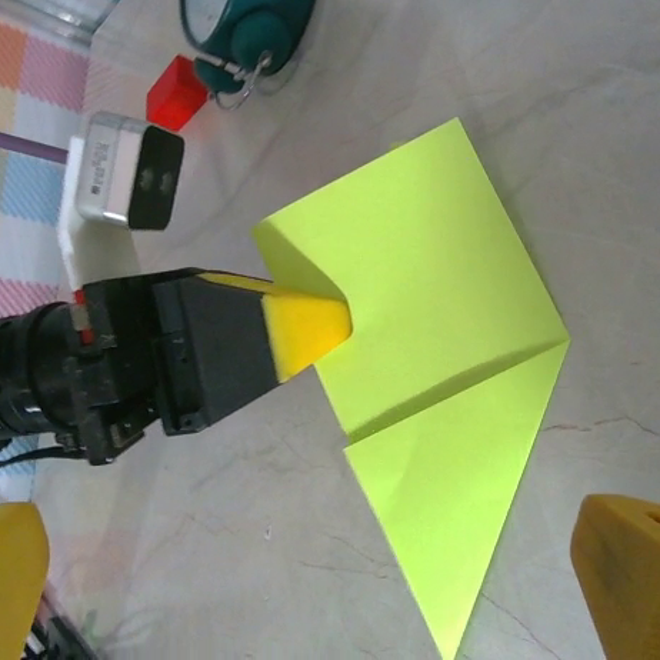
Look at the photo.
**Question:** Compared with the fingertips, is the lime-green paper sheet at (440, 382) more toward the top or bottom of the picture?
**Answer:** top

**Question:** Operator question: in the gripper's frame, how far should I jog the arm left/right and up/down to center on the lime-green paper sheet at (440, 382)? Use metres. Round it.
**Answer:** right by 0.05; down by 0.05

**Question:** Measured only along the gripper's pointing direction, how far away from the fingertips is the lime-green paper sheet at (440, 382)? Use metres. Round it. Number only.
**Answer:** 0.12

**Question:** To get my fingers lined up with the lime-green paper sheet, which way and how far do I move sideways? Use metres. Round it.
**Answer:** right by 0.05

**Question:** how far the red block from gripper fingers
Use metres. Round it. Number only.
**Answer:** 0.43

